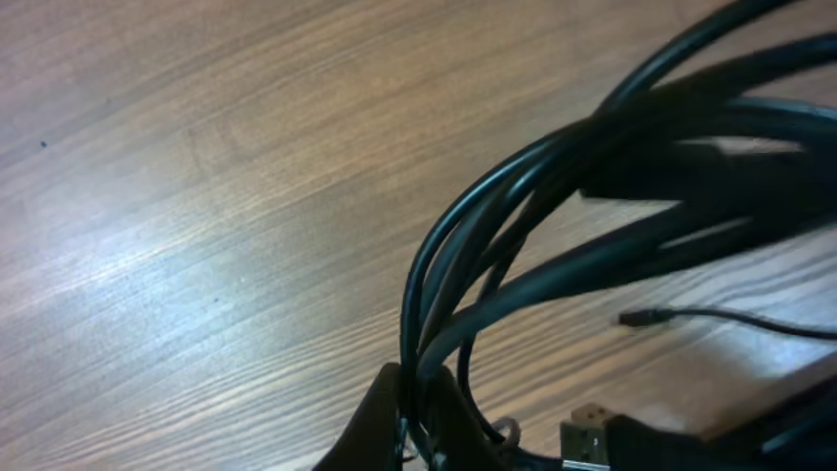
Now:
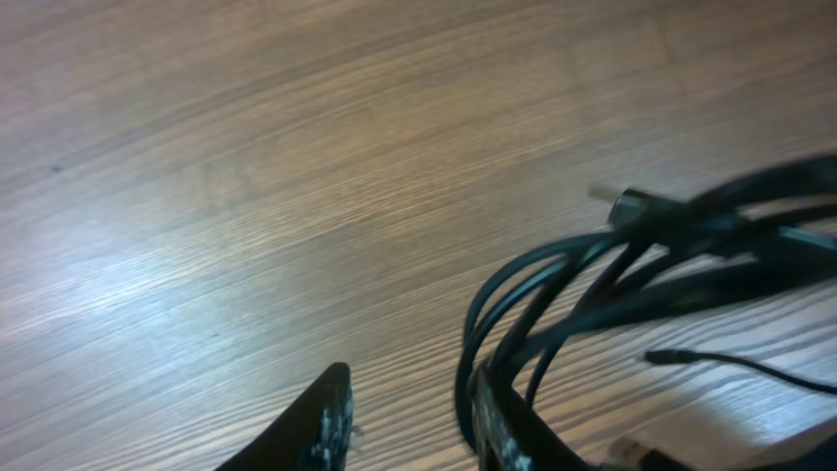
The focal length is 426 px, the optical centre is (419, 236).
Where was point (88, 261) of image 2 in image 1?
[84, 234]
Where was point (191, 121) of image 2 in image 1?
[173, 86]
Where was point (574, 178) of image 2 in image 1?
[570, 119]
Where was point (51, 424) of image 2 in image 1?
[68, 393]
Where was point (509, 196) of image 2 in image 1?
[503, 142]
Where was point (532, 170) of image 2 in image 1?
[526, 113]
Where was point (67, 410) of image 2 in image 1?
[81, 379]
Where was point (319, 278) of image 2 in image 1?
[315, 237]
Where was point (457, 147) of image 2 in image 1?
[446, 94]
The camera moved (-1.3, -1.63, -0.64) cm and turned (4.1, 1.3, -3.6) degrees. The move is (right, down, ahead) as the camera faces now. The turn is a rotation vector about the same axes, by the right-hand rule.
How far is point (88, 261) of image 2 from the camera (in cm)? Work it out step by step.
Match in image 1: (84, 234)
Lens distortion: small
Corrected for the turn = (84, 234) rotated by (-4.1, -1.3, 3.6) degrees = (68, 243)
Disparity in x = 68 - 88 = -20 px
Pixels from centre = 68 - 419 = -351 px
Depth = (focal length * move right - pixels from centre * move ahead) / disparity = (426 * (-1.3) - (-351) * (-0.64)) / (-20) = (-553.8 - 224.64) / (-20) = -778.44 / (-20) = 38.9 cm
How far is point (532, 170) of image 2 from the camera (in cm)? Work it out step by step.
Match in image 1: (526, 113)
Lens distortion: small
Corrected for the turn = (526, 113) rotated by (-4.1, -1.3, 3.6) degrees = (520, 152)
Disparity in y = 152 - 170 = -18 px
Pixels from centre = 152 - 236 = -84 px
Depth = (focal length * move down - pixels from centre * move ahead) / disparity = (426 * (-1.63) - (-84) * (-0.64)) / (-18) = (-694.38 - 53.76) / (-18) = -748.14 / (-18) = 41.6 cm
